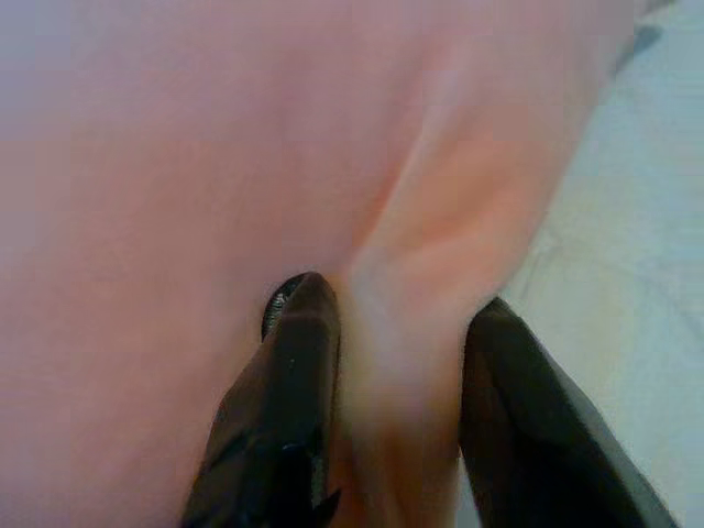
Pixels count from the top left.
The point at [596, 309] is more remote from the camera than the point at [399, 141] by 50 mm.
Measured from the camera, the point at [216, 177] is 92 mm away.
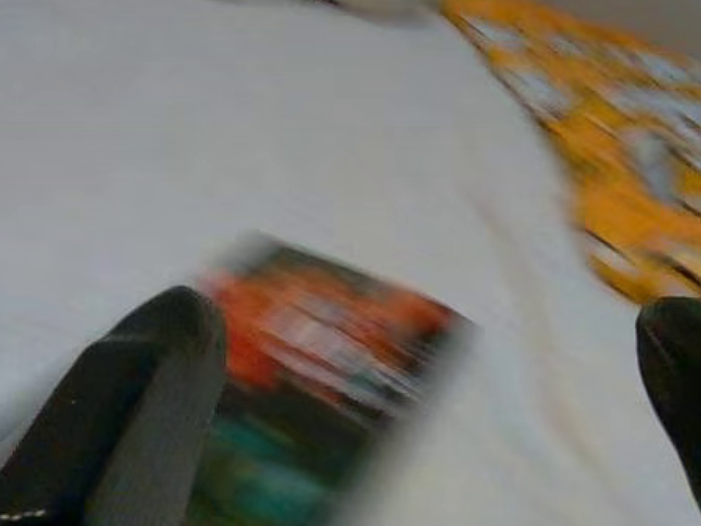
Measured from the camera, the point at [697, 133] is 762 mm away.
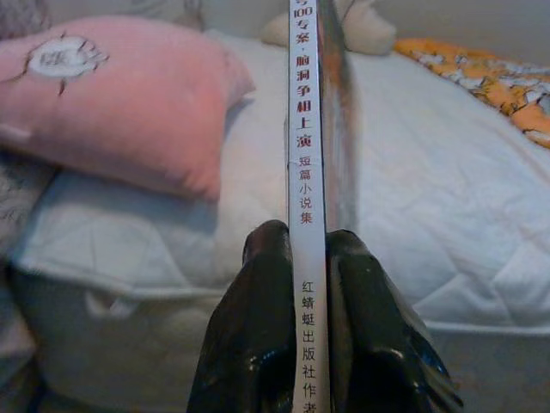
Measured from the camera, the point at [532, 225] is 437 mm away.
